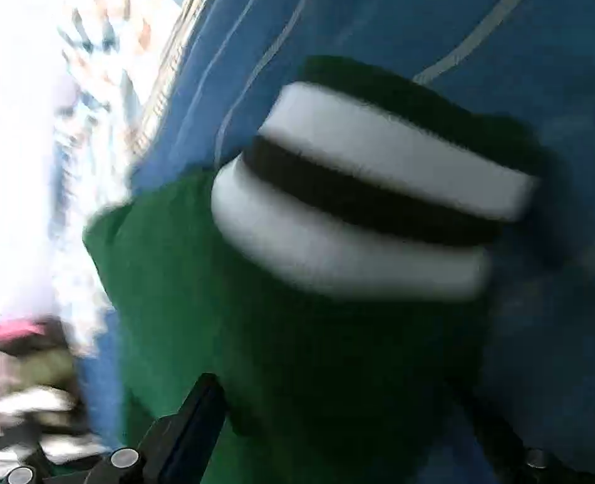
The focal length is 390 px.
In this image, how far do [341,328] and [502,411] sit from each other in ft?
0.162

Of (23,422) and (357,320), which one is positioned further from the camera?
(23,422)

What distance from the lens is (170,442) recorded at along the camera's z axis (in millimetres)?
82

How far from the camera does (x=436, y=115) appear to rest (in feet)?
0.236

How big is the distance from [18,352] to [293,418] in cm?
202.1

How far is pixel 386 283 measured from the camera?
0.087 m

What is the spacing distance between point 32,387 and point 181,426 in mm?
1853

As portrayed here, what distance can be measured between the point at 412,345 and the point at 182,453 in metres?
0.064

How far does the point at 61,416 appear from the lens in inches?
54.85

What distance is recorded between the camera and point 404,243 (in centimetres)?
8.3

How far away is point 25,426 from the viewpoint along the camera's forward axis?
1264mm

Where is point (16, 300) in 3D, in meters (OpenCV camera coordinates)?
(-1.252, 0.218, 1.358)

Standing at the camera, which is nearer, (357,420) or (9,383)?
(357,420)

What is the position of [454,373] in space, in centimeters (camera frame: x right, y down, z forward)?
(4.1, 3.4, 9.1)

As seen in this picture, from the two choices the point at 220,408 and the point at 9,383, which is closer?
the point at 220,408

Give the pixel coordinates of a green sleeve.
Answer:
(308,357)

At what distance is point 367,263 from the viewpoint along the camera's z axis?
0.284 ft

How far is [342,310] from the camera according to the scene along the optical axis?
0.299 feet
